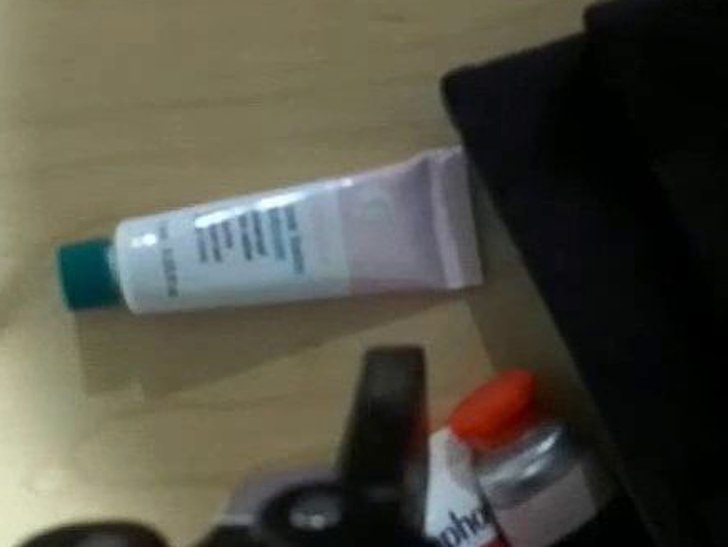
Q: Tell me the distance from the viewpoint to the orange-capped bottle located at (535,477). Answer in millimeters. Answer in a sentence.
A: In this image, the depth of the orange-capped bottle located at (535,477) is roughly 203 millimeters.
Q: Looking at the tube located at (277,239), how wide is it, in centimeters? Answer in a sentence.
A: The real width of the tube located at (277,239) is roughly 1.9 centimeters.
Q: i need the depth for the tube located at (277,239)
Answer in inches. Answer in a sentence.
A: The tube located at (277,239) lies at roughly 8.0 inches from the camera.
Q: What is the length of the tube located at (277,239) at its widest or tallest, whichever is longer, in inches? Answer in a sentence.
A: From one end to the other, the tube located at (277,239) is roughly 2.4 inches.
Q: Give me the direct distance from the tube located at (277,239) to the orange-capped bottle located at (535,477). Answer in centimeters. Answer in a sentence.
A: The distance of the tube located at (277,239) from the orange-capped bottle located at (535,477) is about 5.8 centimeters.
